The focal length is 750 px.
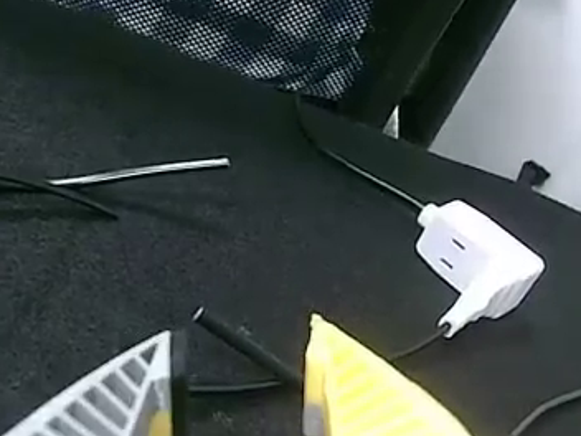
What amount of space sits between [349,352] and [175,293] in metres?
0.143

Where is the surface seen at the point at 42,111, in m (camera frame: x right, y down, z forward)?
(-0.107, -0.046, 0.316)

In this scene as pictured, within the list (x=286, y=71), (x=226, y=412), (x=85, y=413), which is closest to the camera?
(x=85, y=413)

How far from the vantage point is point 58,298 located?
24.1 centimetres

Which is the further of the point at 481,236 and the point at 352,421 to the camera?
the point at 481,236

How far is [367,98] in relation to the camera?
0.532 m

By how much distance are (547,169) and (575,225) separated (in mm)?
1345

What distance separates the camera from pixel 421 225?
1.185ft

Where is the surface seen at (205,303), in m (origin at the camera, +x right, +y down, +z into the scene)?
(-0.030, 0.030, 0.266)

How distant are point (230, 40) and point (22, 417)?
0.329 meters

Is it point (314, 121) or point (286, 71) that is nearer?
point (314, 121)

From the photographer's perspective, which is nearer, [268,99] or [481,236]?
[481,236]

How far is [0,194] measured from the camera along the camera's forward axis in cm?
26.8

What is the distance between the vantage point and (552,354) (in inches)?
12.69

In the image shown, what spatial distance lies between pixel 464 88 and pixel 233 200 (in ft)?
4.644

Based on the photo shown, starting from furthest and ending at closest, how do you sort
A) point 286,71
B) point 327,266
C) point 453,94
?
point 453,94 → point 286,71 → point 327,266

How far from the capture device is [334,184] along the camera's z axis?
1.185 ft

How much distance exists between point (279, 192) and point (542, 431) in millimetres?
142

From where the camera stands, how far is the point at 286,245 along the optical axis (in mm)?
309

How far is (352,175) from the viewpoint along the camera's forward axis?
1.223ft

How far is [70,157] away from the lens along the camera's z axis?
299mm

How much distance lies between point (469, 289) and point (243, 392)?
0.112 metres

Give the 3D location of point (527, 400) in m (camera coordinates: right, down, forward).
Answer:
(0.089, 0.069, 0.294)
